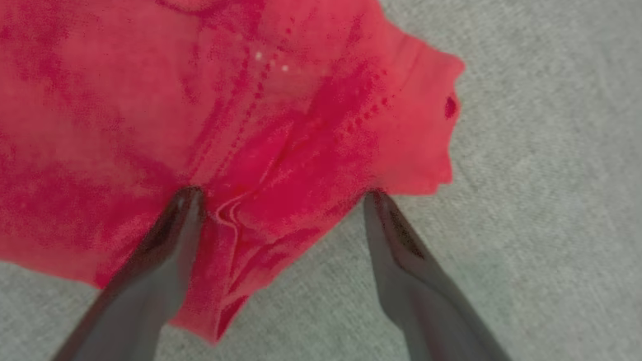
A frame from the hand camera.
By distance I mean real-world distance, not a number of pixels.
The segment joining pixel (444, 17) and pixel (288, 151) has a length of 0.058 meters.
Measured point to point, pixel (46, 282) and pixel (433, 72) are 0.116 meters apart.
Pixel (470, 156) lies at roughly 0.123 meters from the camera.
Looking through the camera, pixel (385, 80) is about 0.103 meters away.
